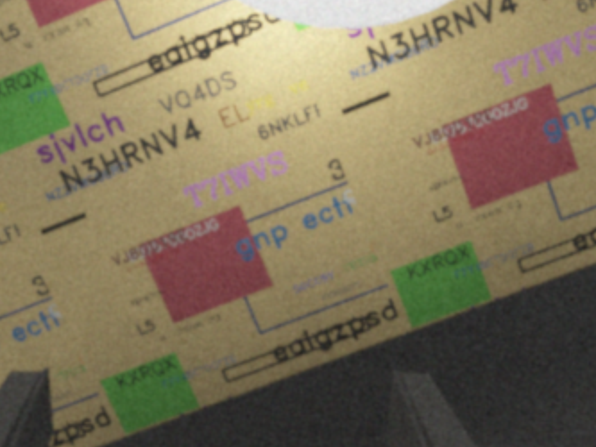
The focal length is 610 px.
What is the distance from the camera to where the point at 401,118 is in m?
0.41

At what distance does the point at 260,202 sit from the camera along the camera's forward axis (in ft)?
1.37

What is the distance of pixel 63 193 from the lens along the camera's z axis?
406 mm

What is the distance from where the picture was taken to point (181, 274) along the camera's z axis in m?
0.43

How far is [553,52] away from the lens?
399 millimetres

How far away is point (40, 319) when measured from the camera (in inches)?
16.98

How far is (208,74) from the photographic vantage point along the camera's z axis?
388 millimetres

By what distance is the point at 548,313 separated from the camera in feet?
2.36
